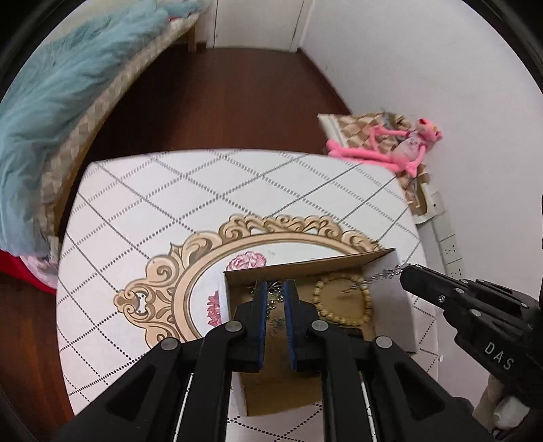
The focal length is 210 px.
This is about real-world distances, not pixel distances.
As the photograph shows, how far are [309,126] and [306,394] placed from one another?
1.152m

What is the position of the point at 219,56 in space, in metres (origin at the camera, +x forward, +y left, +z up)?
(1.312, 0.469, 1.537)

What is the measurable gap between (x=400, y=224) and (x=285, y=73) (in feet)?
5.209

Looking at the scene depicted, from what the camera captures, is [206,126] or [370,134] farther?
[206,126]

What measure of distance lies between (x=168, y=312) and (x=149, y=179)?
0.591 feet

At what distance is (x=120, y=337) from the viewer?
16.5 centimetres

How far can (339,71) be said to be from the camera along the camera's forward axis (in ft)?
3.495

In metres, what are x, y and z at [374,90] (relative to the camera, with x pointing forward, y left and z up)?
(0.810, -0.530, 0.728)

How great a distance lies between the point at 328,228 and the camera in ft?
0.877

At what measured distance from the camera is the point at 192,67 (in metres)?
1.162

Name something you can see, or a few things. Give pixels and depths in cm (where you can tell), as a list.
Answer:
- thin silver chain [373, 277]
- white cardboard box [404, 316]: 17.3 cm
- wooden bead bracelet [368, 303]
- patterned table [170, 204]: 24.0 cm
- pink plush toy [390, 150]: 69.7 cm
- blue blanket [51, 102]

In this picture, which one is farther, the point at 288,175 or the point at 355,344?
the point at 288,175

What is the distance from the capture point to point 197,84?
104.8cm

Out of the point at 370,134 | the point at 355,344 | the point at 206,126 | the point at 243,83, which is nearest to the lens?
the point at 355,344

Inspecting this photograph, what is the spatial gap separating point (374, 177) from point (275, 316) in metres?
0.279

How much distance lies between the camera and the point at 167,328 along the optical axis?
0.603 ft

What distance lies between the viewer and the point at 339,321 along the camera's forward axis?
211 mm

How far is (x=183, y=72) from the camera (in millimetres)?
1109
